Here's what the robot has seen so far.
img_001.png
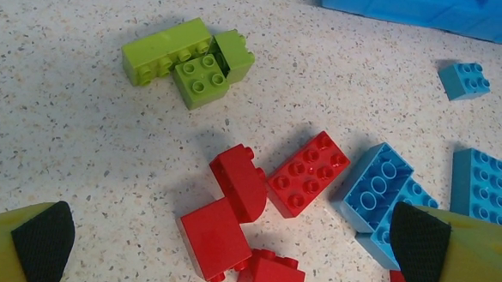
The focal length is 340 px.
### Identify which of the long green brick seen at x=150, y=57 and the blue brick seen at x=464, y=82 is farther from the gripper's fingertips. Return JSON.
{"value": "blue brick"}

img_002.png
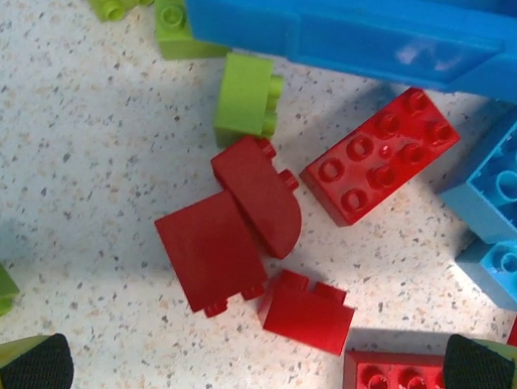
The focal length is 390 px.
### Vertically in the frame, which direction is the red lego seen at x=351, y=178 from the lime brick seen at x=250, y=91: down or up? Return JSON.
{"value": "down"}

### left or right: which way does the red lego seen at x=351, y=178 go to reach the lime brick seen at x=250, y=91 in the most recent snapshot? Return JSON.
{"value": "left"}

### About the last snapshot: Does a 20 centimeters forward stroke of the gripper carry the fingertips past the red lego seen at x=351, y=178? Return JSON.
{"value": true}

